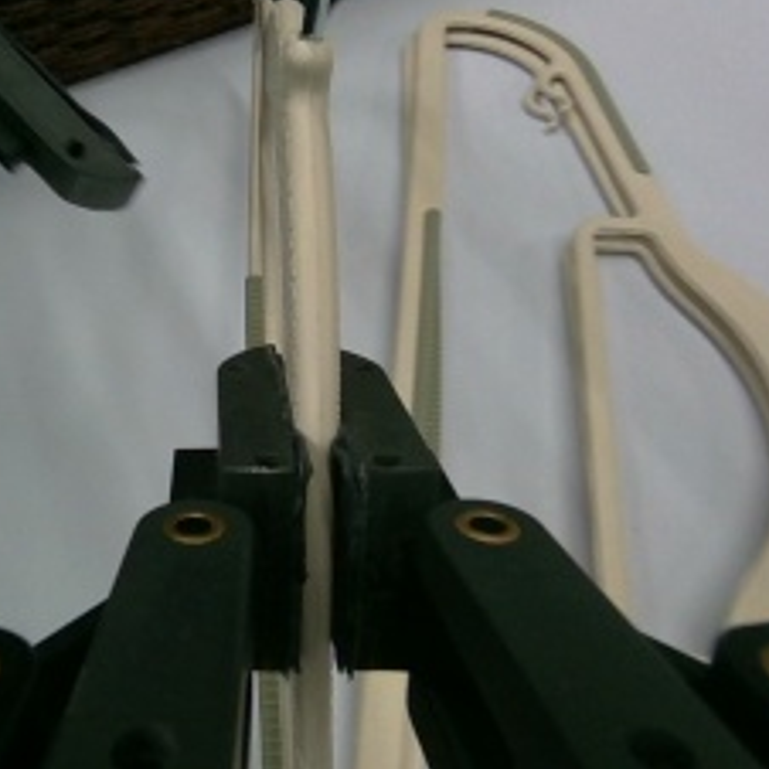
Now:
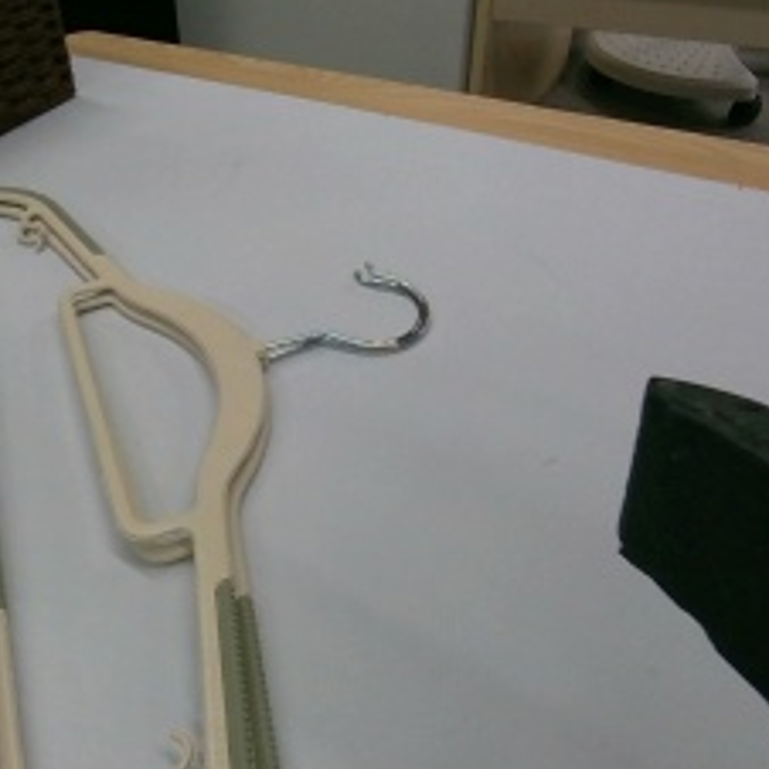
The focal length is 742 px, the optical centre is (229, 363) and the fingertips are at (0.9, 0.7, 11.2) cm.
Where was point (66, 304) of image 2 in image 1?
[584, 239]
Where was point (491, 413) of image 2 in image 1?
out of view
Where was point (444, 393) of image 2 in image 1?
out of view
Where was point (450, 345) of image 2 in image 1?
out of view
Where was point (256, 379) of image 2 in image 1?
out of view
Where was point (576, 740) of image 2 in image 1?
out of view
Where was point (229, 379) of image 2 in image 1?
out of view
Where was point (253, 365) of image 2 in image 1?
out of view
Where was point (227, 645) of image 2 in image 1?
out of view
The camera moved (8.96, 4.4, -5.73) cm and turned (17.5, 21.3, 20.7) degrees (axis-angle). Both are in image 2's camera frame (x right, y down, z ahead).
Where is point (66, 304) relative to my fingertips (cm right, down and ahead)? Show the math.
In image 1: (584, 239)
Lens distortion: small
Without the rotation = (584, 239) rotated by (-17.5, -21.3, -20.7) degrees = (265, 408)
Disparity in x = 265 - 66 = 199 px
Pixels from centre = 265 - 229 = 36 px
Depth = (focal length * move right - pixels from centre * move ahead) / disparity = (742 * 8.96 - 36 * (-5.73)) / 199 = (6648.32 - (-206.28)) / 199 = 6854.6 / 199 = 34.4 cm
Right of the camera = (x - centre x) * depth / focal length = (66 - 229) * 34.4 / 742 = -7.6 cm
Down from the camera = (y - centre y) * depth / focal length = (304 - 363) * 34.4 / 742 = -2.7 cm
Offset = (right, down, depth) - fingertips = (-7.6, -2.7, 34.4) - (0.9, 0.7, 11.2) = (-8.5, -3.4, 23.2) cm
Is that point where the fingertips would close? no
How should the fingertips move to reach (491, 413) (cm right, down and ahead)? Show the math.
In image 1: out of view, so can't triangulate
Estimated depth ~ 27.3 cm
Right of the camera = (x - centre x) * depth / focal length = (491 - 229) * 27.3 / 742 = 9.6 cm
Down from the camera = (y - centre y) * depth / focal length = (413 - 363) * 27.3 / 742 = 1.8 cm
Offset = (right, down, depth) - fingertips = (9.6, 1.8, 27.3) - (0.9, 0.7, 11.2) = (8.7, 1.1, 16.1) cm
Is that point where the fingertips would close? no
